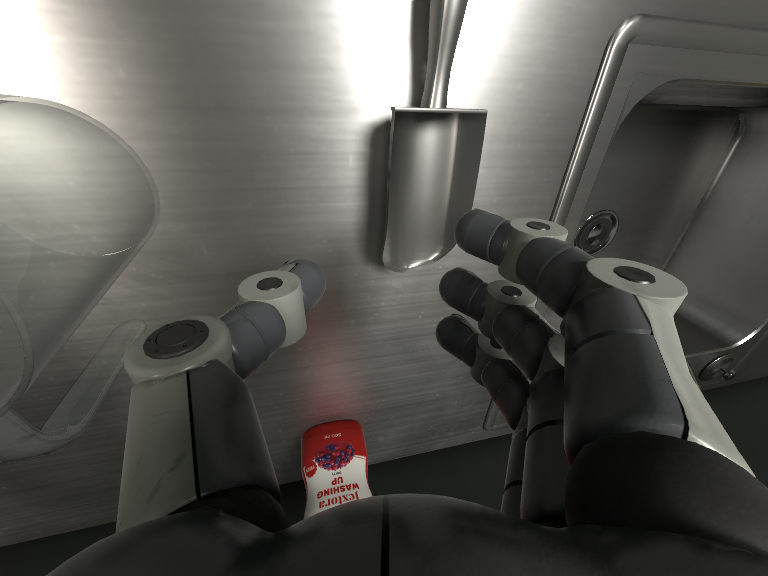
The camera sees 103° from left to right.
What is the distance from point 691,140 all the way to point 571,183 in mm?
416

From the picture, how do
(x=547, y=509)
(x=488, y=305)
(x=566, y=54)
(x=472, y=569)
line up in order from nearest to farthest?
(x=472, y=569) < (x=547, y=509) < (x=488, y=305) < (x=566, y=54)

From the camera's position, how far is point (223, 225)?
233mm

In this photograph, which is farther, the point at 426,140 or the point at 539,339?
the point at 426,140

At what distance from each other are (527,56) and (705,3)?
0.487ft

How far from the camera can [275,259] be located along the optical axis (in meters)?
0.257

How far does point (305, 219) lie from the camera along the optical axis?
0.806 feet

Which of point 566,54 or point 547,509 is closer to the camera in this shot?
point 547,509

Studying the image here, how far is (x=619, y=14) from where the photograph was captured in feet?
0.726

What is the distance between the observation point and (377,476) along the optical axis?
0.446 metres

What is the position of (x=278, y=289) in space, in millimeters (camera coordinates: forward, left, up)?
(126, 44, -1)

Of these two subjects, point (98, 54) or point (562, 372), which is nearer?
point (562, 372)

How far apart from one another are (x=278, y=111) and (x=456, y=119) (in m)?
0.126

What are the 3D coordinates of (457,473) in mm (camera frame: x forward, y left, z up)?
(453, -110, -278)

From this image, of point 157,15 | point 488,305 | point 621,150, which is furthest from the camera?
point 621,150

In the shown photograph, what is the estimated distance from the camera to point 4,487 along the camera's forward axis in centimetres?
31.7

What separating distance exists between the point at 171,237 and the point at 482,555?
0.890ft

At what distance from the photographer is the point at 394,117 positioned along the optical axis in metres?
0.186

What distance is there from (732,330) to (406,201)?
691mm

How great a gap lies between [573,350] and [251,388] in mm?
330

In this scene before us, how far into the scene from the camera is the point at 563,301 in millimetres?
94

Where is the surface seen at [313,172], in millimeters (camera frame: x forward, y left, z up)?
(229, 53, 87)

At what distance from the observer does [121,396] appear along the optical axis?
11.52 inches
